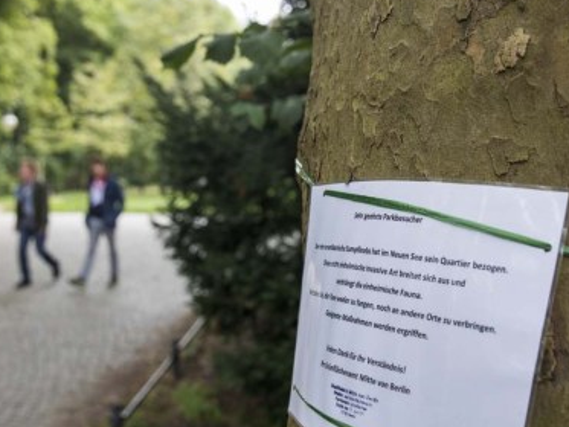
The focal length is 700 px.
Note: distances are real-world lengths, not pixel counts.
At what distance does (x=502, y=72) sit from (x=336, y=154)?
1.01 feet

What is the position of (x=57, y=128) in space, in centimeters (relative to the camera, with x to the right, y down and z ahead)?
(-1170, -436, 3677)

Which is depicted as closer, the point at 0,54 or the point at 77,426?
the point at 77,426

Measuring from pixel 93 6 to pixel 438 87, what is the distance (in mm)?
16597

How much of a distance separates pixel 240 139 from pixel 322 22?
364cm

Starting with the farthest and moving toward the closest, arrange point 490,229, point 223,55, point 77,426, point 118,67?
point 118,67 → point 77,426 → point 223,55 → point 490,229

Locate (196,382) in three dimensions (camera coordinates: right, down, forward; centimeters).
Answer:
(-77, 148, 613)

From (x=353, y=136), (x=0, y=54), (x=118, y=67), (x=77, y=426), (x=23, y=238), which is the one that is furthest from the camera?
(x=118, y=67)

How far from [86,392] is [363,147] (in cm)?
573

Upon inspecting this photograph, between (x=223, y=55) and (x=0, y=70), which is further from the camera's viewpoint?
(x=0, y=70)

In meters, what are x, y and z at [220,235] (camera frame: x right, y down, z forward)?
(-0.46, 0.16, 5.09)

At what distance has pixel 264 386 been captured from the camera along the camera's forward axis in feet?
14.7

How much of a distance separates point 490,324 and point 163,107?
462cm

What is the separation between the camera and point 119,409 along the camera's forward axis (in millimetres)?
4695

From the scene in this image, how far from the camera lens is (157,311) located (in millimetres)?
9167

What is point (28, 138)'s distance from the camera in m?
36.4

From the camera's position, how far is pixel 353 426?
1.05 meters

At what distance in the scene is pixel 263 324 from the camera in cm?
495

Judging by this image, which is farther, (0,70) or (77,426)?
(0,70)

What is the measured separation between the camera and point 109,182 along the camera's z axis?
10.3 meters

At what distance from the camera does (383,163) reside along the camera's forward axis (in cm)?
107

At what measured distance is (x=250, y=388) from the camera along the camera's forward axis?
4562 millimetres

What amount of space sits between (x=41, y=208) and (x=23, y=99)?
357 inches
